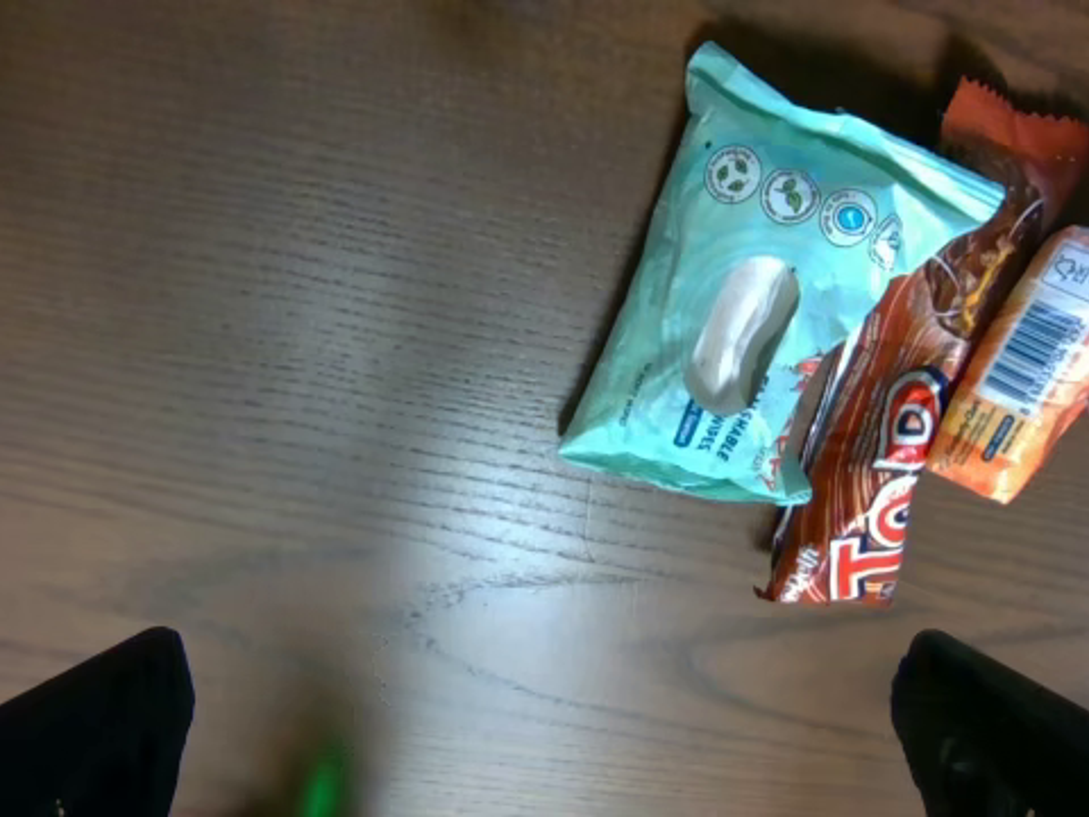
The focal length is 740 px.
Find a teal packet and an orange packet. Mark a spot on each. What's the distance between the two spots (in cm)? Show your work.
Teal packet: at (763, 287), depth ≈ 18.8 cm
Orange packet: at (1044, 361), depth ≈ 20.5 cm
Difference in the image plane ≈ 8.6 cm
Depth difference = 20.5 − 18.8 = 1.7 cm
Distance = √(difference in the image plane² + depth difference²) = √(8.6² + 1.7²) = 8.8 cm
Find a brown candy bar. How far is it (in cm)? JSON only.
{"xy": [876, 464], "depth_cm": 22.1}
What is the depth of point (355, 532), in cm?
26.7
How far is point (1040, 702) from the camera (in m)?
0.072
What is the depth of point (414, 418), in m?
0.246
